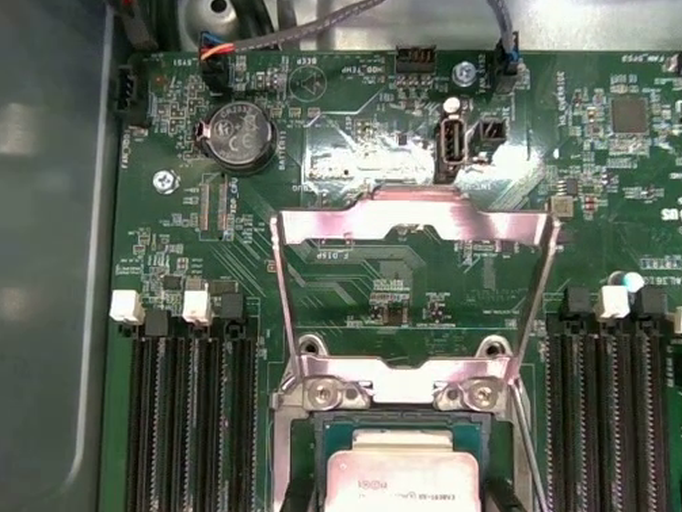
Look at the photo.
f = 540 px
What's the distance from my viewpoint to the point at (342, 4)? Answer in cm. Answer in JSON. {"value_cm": 19.5}
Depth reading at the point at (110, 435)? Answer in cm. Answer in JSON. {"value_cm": 16.2}
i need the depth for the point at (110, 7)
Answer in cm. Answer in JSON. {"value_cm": 17.4}
